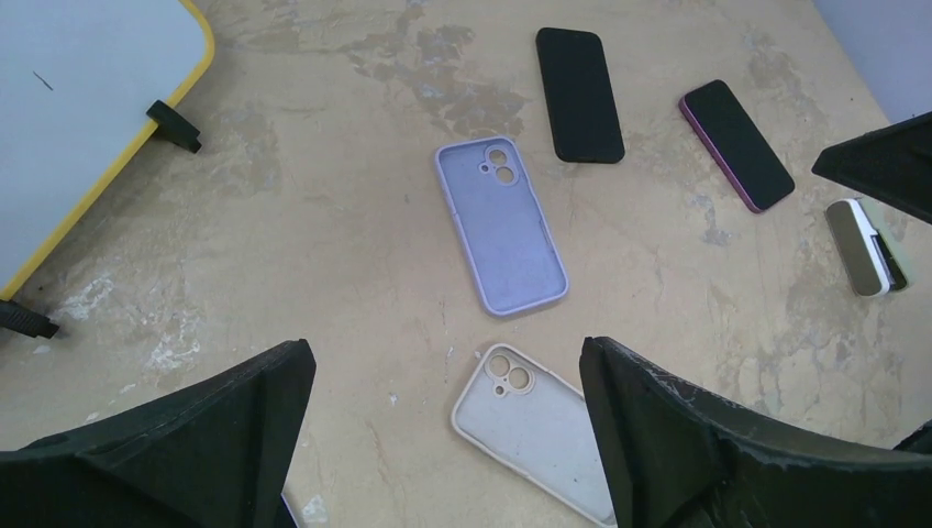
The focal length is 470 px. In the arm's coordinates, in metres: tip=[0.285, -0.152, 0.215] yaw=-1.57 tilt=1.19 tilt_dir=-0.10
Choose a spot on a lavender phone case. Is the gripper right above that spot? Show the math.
Lavender phone case: at (519, 274)
Spot straight below the gripper: (389, 399)
Offset right in the image ≈ 0.099 m
Offset up in the image ≈ 0.100 m
Image right, in the arm's axes = (cos(yaw), sin(yaw)) = (cos(-1.57), sin(-1.57)) = (0.001, -1.000)
Image up, in the arm's axes = (-sin(yaw), cos(yaw)) = (1.000, 0.001)
Move = offset right · image right + offset up · image up = 0.099 · (0.001, -1.000) + 0.100 · (1.000, 0.001) = (0.100, -0.099) m
New position = tip + move = (0.285, -0.152) + (0.100, -0.099) = (0.385, -0.251) m
Distance to move = √(0.100² + (-0.099)²) = 0.141 m
Lined up (within 0.02 m)? 0.141 ≥ 0.02, so no
